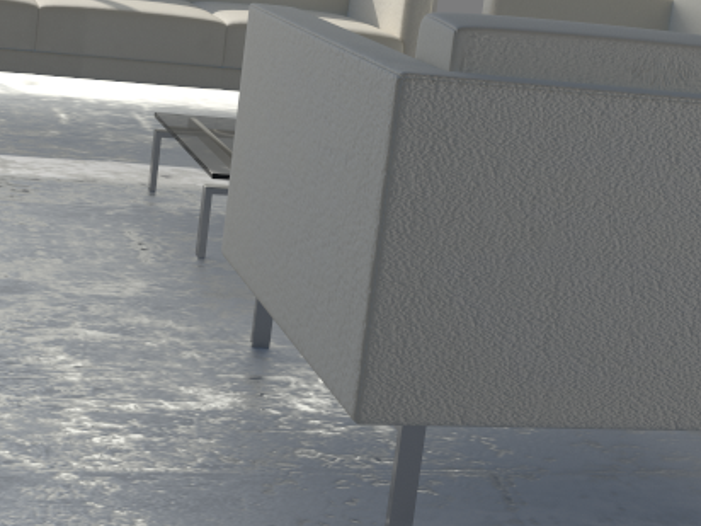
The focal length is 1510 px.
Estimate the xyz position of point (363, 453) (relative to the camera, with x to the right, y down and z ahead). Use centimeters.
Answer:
(2, 27, 223)

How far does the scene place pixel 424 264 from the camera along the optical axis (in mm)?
1843

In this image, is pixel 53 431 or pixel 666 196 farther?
pixel 53 431

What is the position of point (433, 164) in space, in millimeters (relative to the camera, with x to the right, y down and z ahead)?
(99, -119, 1810)

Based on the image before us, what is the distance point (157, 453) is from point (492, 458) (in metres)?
0.50

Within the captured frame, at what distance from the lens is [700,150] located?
1911 millimetres

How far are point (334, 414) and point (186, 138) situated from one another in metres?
1.27

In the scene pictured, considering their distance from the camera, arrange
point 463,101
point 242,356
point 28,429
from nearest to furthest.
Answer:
1. point 463,101
2. point 28,429
3. point 242,356

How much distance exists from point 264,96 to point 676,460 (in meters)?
0.85

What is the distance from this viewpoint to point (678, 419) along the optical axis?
201 cm

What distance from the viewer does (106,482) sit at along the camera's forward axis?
6.57ft

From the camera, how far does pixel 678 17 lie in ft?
15.3

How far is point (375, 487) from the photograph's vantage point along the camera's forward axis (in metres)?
2.11

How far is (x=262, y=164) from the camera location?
7.73 feet

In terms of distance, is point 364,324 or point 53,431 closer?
point 364,324

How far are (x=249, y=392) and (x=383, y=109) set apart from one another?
2.43ft

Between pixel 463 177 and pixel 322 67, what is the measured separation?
1.13 feet

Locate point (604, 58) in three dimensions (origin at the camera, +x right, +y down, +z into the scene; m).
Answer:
(0.32, -0.26, 1.91)

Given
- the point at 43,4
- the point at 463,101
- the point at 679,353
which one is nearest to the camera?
the point at 463,101

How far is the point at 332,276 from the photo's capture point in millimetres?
1982

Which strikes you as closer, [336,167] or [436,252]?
[436,252]

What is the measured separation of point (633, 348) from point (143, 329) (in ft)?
3.31

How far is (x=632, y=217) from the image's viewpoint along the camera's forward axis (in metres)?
1.91
